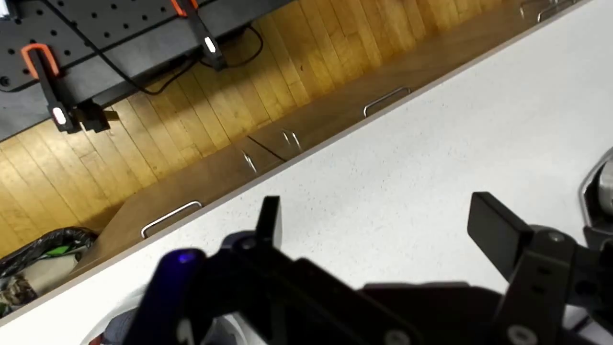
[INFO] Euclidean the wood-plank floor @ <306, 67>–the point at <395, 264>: 97.2 centimeters.
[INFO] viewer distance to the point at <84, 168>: 119.9 centimeters.
